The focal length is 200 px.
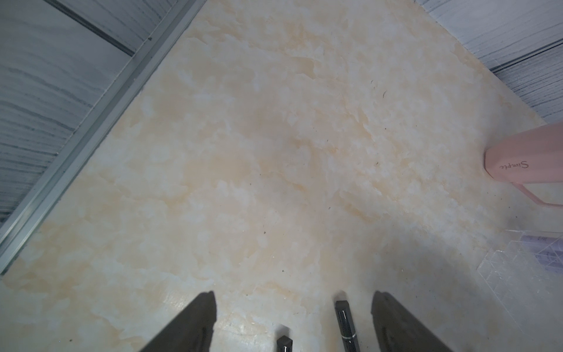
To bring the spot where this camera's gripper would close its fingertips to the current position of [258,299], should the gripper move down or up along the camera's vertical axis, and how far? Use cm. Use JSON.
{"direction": "down", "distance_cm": 8.2}

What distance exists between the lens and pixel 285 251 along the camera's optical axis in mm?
260

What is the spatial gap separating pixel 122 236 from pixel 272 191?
6.93 inches

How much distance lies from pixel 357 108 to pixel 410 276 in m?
0.253

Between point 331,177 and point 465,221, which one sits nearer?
point 331,177

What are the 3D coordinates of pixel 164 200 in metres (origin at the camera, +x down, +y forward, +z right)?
(0.016, 0.233, -0.146)

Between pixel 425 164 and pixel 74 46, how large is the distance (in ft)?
1.538

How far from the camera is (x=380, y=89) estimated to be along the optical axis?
0.315m

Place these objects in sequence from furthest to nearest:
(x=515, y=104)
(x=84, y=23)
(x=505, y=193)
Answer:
(x=515, y=104), (x=505, y=193), (x=84, y=23)

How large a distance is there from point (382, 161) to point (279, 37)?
22.9cm

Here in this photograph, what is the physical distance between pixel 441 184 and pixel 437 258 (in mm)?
112

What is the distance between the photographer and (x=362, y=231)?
28.8cm

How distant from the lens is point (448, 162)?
333 millimetres

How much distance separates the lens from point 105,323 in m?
0.210

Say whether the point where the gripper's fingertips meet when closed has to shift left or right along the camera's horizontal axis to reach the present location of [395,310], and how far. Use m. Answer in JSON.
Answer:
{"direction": "right", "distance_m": 0.042}

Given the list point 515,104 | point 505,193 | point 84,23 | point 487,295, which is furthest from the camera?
point 515,104

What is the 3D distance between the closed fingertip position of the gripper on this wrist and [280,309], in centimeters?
18.6

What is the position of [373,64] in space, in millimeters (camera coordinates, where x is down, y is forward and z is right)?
(-183, 315, 136)

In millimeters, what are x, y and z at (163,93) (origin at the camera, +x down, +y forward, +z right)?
(-107, 242, -153)

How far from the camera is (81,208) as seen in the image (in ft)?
0.701

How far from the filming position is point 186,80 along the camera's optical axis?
24.9 centimetres

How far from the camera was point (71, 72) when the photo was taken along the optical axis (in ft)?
0.681

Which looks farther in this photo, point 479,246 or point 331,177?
point 479,246

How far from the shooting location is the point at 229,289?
9.48 inches

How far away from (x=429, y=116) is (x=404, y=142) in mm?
70

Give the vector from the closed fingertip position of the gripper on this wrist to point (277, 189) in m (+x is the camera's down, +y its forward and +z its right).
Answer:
(-0.046, 0.169, -0.015)

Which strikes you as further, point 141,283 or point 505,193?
point 505,193
